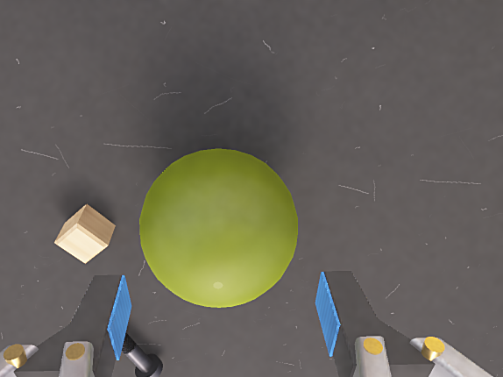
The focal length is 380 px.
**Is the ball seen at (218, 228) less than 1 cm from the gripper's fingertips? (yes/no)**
No.

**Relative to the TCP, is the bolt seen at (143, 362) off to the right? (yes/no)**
No.

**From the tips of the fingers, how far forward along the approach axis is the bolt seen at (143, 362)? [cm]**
6.6

